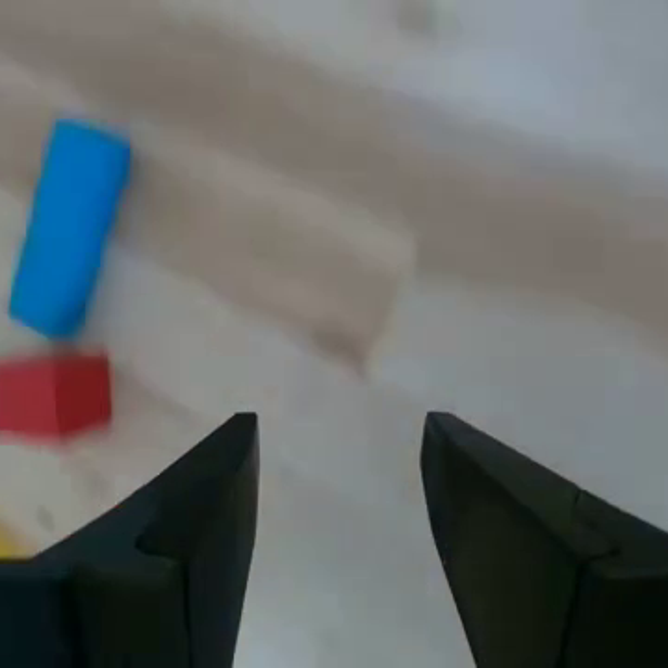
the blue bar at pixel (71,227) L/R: left
